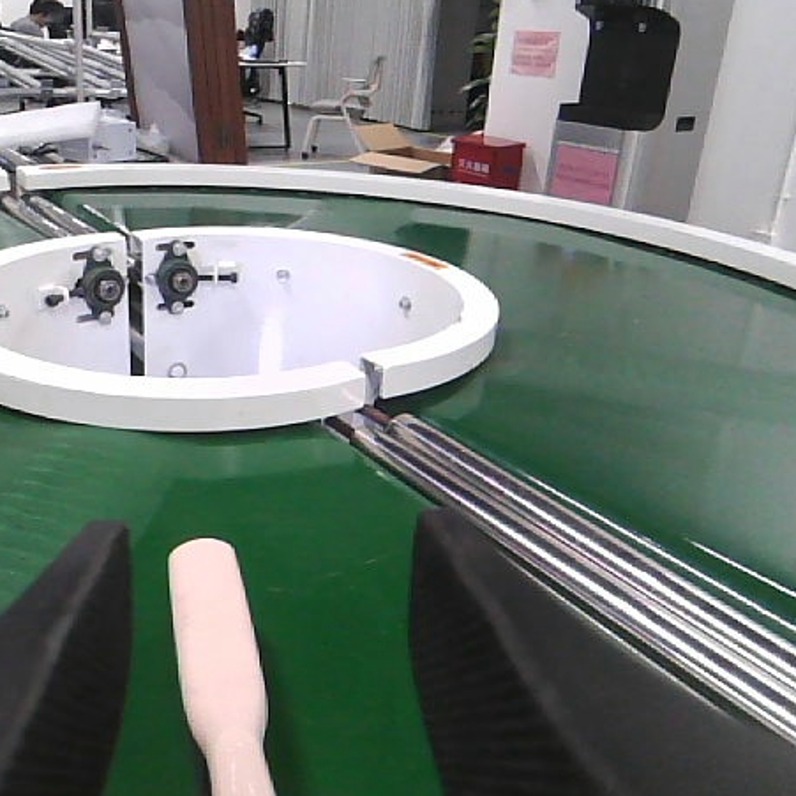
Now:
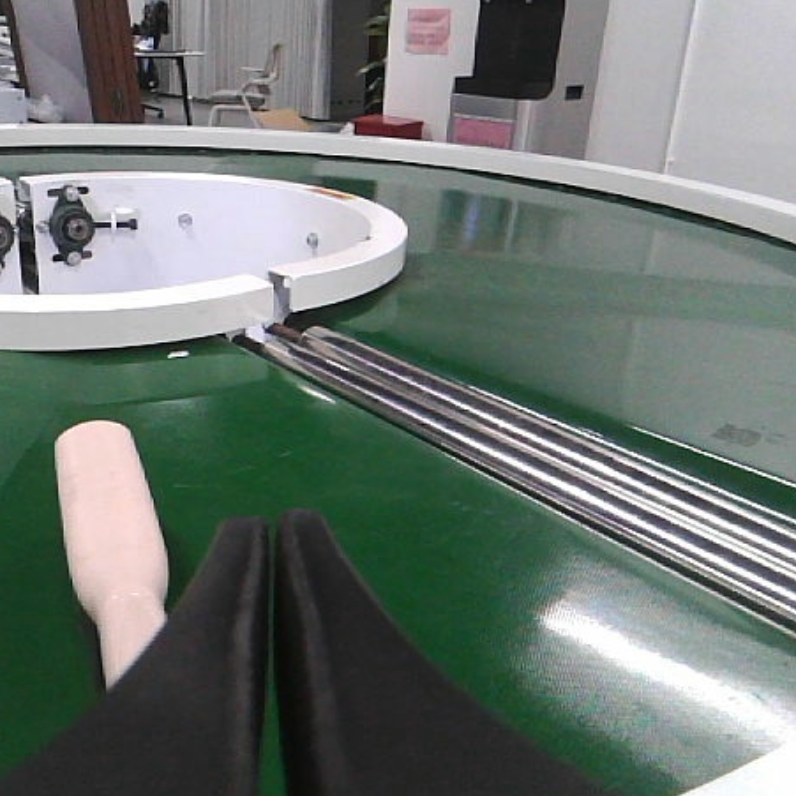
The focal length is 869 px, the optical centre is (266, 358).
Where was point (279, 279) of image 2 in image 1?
[371, 366]
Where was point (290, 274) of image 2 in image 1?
[382, 363]
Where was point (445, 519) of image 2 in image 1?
hidden
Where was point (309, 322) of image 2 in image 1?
[398, 408]
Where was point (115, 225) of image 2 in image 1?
[217, 277]
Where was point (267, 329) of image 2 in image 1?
[358, 410]
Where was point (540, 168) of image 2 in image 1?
[640, 229]
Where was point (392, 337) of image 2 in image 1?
[477, 428]
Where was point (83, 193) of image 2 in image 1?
[190, 247]
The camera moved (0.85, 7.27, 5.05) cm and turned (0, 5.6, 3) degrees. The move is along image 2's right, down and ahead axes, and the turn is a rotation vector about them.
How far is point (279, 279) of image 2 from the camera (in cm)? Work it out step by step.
Match in image 1: (371, 366)
Lens distortion: small
Without the rotation = (371, 366) rotated by (0, -5.6, -3) degrees = (286, 363)
Disparity in y = 363 - 279 = 84 px
Pixels from centre = 363 - 358 = 5 px
Depth = (focal length * move down - pixels from centre * move ahead) / disparity = (869 * 7.27 - 5 * 5.05) / 84 = (6317.63 - 25.25) / 84 = 6292.38 / 84 = 74.9 cm
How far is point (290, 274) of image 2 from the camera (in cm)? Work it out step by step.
Match in image 1: (382, 363)
Lens distortion: small
Without the rotation = (382, 363) rotated by (0, -5.6, -3) degrees = (297, 359)
Disparity in y = 359 - 274 = 85 px
Pixels from centre = 359 - 358 = 1 px
Depth = (focal length * move down - pixels from centre * move ahead) / disparity = (869 * 7.27 - 1 * 5.05) / 85 = (6317.63 - 5.05) / 85 = 6312.58 / 85 = 74.3 cm
